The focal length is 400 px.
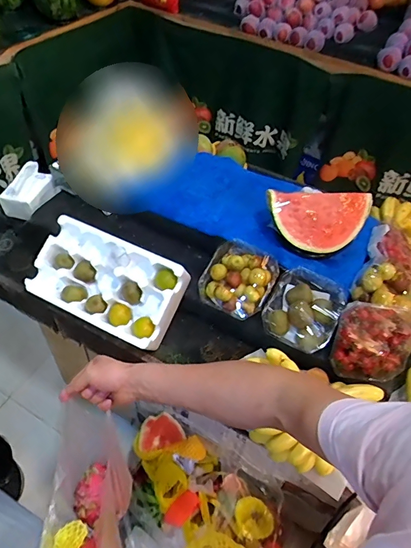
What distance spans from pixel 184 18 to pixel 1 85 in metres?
1.08

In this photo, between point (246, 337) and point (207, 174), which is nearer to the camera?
point (246, 337)

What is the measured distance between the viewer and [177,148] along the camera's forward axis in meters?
1.01

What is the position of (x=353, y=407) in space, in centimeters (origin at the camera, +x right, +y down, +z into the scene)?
(15.4, 14.0, 41.5)

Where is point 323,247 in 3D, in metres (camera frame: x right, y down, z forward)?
(0.252, -0.057, 0.852)

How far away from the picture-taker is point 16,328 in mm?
1839

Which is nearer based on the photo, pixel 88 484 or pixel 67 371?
pixel 88 484

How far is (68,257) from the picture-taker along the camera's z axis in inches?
35.47

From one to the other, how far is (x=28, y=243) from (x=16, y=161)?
1.07 metres

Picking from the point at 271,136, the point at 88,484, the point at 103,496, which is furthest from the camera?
the point at 271,136

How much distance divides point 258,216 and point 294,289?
0.19m

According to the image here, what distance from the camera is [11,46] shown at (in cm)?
177.2

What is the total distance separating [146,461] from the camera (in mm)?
1307

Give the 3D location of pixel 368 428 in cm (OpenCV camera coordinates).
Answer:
(15.5, 14.7, 37.9)

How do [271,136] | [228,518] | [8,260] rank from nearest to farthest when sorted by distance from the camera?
1. [8,260]
2. [228,518]
3. [271,136]

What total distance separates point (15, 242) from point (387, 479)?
1036 mm

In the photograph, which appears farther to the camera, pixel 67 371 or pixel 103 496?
pixel 67 371

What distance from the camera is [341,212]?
0.84 meters

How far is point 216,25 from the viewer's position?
2164mm

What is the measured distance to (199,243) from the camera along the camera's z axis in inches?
37.27

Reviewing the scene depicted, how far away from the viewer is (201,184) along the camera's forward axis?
3.337 ft

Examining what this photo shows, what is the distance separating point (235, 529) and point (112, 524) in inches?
23.37

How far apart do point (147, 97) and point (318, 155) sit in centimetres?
155.6
